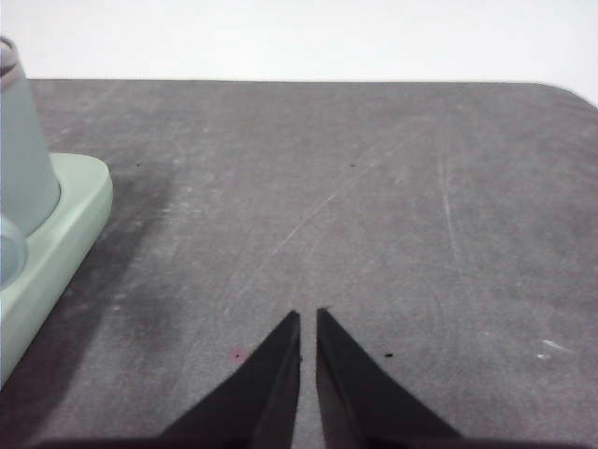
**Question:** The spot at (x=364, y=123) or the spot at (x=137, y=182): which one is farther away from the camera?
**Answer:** The spot at (x=364, y=123) is further away.

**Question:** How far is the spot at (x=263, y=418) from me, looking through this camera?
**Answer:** I'd say 7.1 centimeters.

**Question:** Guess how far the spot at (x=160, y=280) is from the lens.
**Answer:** 29.9 centimeters, roughly.

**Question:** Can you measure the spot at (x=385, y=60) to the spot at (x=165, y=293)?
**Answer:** ~53.2 centimeters

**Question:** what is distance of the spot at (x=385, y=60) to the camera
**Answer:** Roughly 66.6 centimeters.

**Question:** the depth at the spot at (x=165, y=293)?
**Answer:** I'd say 28.9 centimeters.

